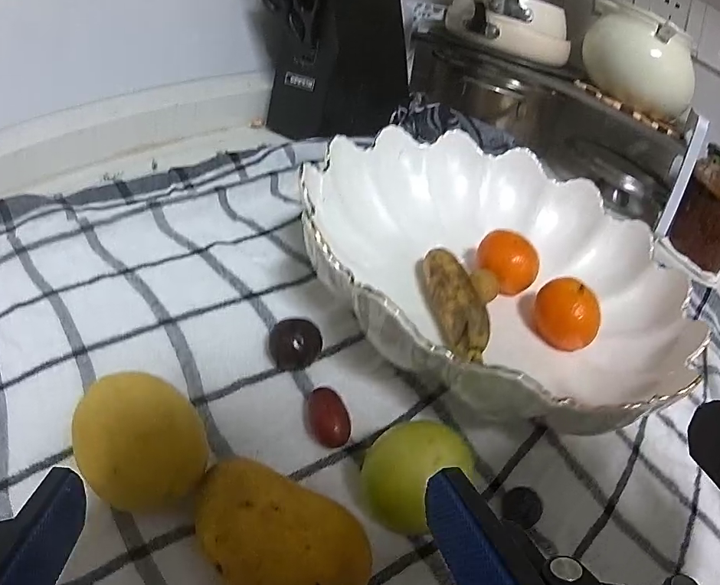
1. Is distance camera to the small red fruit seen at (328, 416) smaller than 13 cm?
no
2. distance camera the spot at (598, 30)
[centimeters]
47.2 cm
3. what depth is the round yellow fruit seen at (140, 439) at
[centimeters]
14.9 cm
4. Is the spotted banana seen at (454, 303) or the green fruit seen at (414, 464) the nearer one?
the green fruit
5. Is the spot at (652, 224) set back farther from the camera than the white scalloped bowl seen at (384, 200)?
yes
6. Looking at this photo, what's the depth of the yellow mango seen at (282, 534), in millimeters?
144 mm
